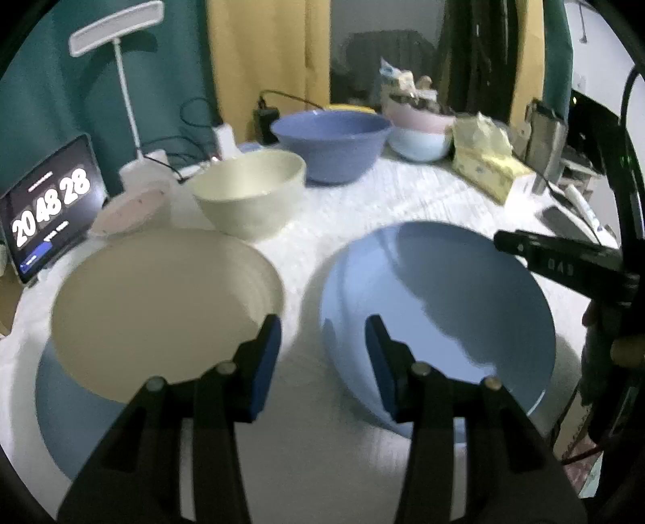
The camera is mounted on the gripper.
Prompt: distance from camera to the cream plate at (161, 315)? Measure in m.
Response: 0.190 m

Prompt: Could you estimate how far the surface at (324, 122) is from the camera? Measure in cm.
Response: 35.2 cm

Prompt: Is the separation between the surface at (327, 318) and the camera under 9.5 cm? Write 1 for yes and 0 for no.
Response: 0

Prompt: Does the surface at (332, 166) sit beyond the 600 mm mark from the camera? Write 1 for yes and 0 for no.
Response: 0

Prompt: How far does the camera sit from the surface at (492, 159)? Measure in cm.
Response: 27.9 cm

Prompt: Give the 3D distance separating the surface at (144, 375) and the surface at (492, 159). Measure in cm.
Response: 48.4 cm

